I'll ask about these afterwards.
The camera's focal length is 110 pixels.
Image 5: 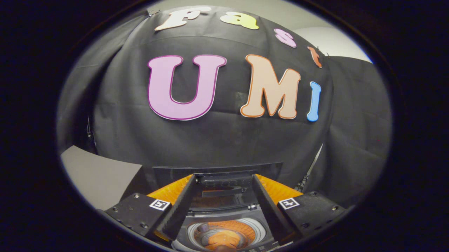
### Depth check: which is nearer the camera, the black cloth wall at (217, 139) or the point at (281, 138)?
black cloth wall at (217, 139)

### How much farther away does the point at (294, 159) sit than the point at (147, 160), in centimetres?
22

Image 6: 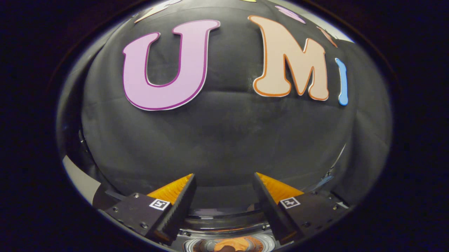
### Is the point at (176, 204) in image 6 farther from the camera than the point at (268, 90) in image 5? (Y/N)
N

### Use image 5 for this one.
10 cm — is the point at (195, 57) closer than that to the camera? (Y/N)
N

